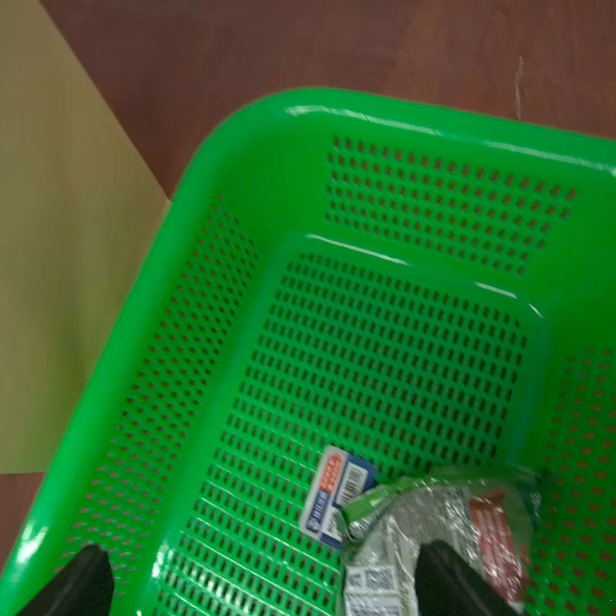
### What about the green basket at pixel (423, 288), within 30 centimetres of the jaw tips?
a: Yes
b: No
a: Yes

